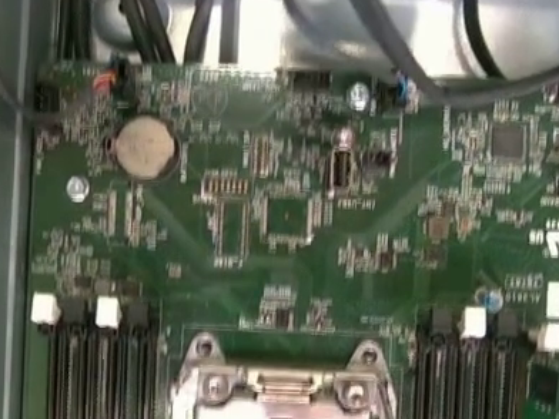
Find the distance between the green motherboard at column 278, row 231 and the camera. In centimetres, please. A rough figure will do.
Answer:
19 cm
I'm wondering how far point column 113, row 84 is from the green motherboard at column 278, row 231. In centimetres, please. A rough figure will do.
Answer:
7 cm
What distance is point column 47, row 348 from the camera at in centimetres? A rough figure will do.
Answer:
19 cm
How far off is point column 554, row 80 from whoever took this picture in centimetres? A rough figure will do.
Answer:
19 cm
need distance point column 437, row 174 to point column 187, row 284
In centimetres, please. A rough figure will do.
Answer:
9 cm
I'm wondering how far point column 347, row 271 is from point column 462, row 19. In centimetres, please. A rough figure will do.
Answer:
10 cm
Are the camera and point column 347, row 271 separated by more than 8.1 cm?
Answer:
Yes
